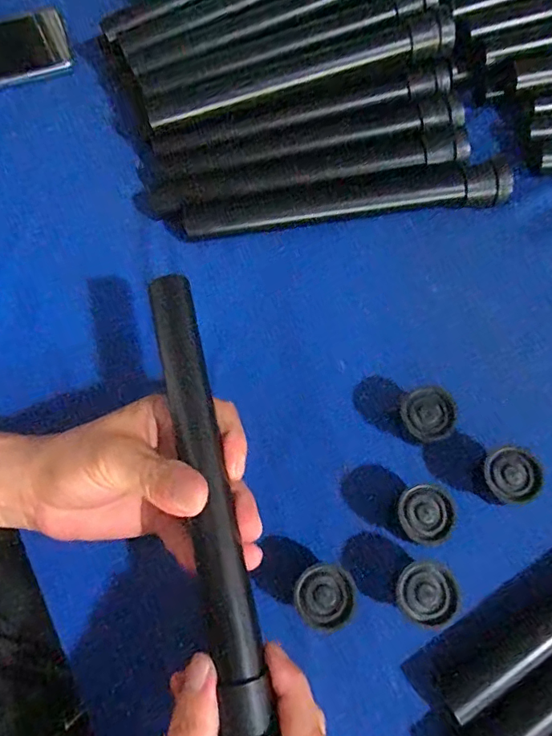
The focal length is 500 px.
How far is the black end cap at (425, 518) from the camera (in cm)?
30.6
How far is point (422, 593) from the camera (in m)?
0.28
